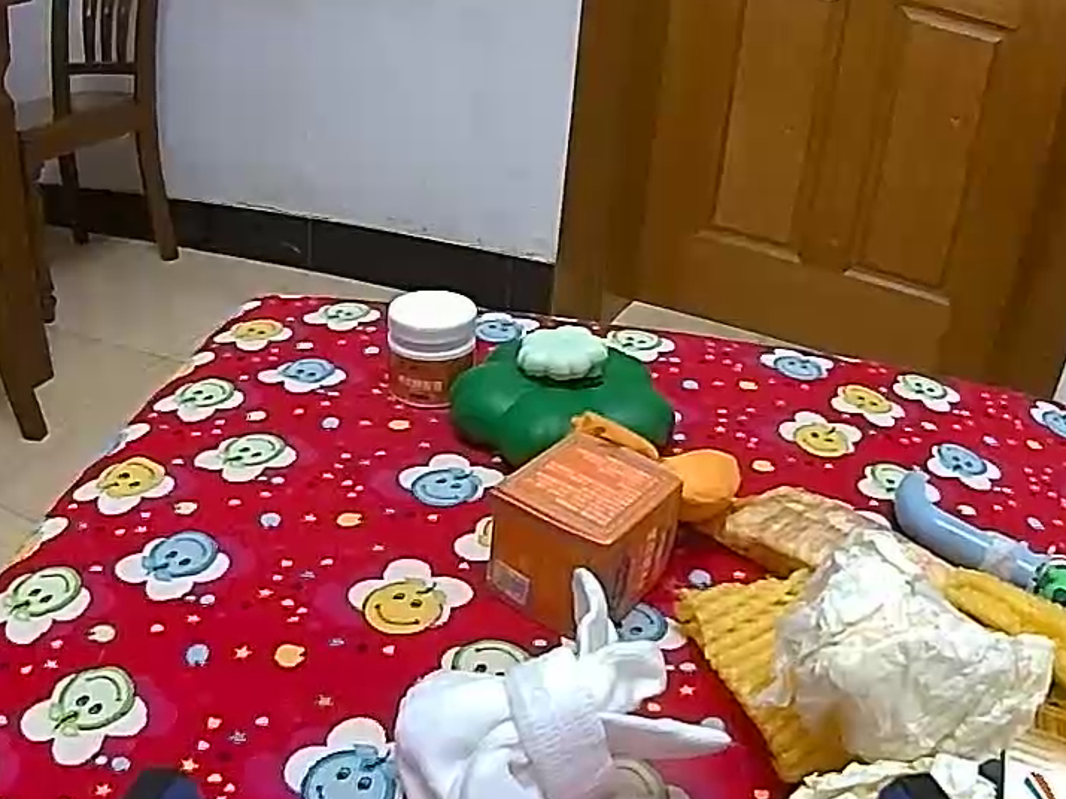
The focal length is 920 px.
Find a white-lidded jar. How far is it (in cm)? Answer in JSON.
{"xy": [434, 325], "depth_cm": 39.4}
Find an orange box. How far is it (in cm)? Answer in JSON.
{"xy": [583, 507], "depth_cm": 28.2}
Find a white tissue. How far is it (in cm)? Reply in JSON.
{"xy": [881, 656], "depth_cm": 20.6}
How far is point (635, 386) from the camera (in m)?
0.397
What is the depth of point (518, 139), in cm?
163.8
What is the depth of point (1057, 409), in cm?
47.7
